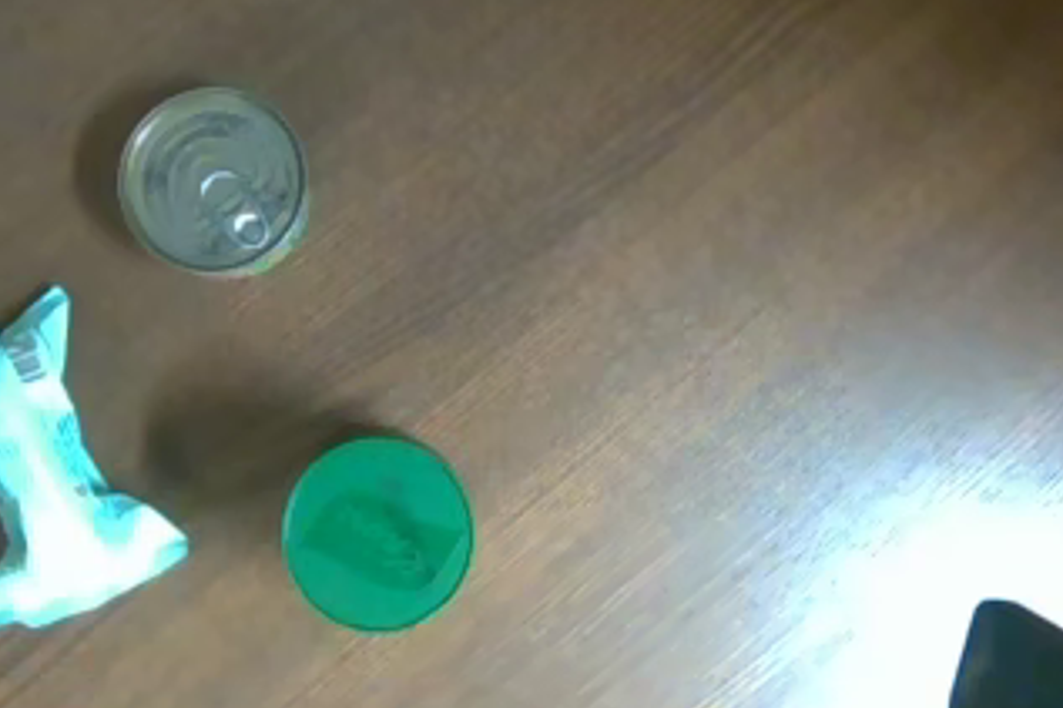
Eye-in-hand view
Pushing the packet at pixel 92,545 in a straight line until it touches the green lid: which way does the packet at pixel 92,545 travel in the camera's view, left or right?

right

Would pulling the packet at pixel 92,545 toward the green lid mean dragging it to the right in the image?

yes

